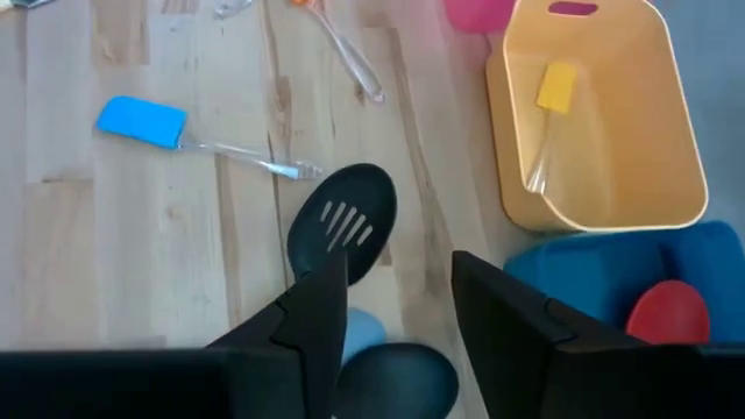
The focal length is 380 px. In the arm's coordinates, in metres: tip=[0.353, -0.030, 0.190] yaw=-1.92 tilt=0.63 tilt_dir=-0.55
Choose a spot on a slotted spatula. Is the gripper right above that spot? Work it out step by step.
Slotted spatula: at (343, 218)
Where the gripper would land: (347, 293)
Error right in the image ~ -0.005 m
Error up in the image ~ 0.059 m
Image right, in the arm's axes = (cos(yaw), sin(yaw)) = (cos(-1.92), sin(-1.92)) = (-0.342, -0.940)
Image up, in the arm's axes = (-sin(yaw), cos(yaw)) = (0.940, -0.342)
Move = error right * image right + error up * image up = -0.005 * (-0.342, -0.940) + 0.059 * (0.940, -0.342) = (0.057, -0.015) m
Goal = tip + move = (0.353, -0.030) + (0.057, -0.015) = (0.410, -0.045) m
Distance to move = sqrt(0.057**2 + (-0.015)**2) = 0.059 m
Lined up (within 0.02 m)? 0.059 >= 0.02, so no
